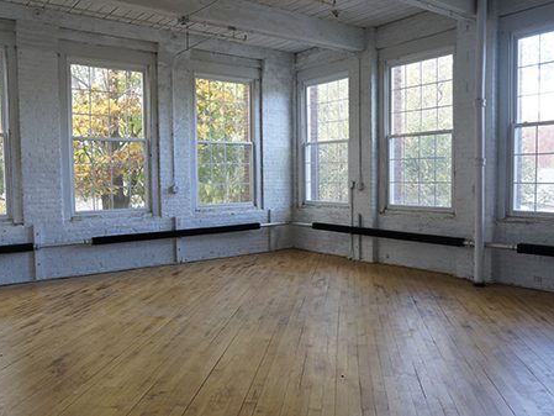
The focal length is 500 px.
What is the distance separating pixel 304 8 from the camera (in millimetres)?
6289

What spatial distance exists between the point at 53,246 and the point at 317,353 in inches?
162

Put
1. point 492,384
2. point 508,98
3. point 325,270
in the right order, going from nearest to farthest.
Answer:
point 492,384, point 508,98, point 325,270

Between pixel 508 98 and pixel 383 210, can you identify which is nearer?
pixel 508 98

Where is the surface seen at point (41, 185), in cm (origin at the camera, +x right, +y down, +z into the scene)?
(-289, -27, 622)

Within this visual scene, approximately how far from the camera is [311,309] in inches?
191

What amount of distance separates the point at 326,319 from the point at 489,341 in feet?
4.46

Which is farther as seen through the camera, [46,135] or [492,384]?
[46,135]

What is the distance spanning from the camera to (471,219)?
600 centimetres

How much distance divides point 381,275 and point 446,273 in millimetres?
819

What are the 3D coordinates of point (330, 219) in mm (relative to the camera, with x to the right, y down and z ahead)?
(841, 176, 7962)

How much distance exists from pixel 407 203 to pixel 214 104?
3276 millimetres

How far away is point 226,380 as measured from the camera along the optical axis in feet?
10.5

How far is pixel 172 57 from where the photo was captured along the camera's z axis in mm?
7166

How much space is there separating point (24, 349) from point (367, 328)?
8.80 feet

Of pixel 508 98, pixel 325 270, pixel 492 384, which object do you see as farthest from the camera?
pixel 325 270

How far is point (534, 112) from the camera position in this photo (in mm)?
5482

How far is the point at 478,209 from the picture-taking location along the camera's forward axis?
18.6 feet

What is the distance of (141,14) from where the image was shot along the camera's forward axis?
6.39 m

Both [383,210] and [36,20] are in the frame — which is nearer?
[36,20]

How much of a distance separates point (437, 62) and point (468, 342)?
393cm

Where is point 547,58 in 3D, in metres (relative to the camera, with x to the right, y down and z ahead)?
(2.89, -1.60, 5.36)

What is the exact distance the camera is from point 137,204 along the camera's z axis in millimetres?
7078
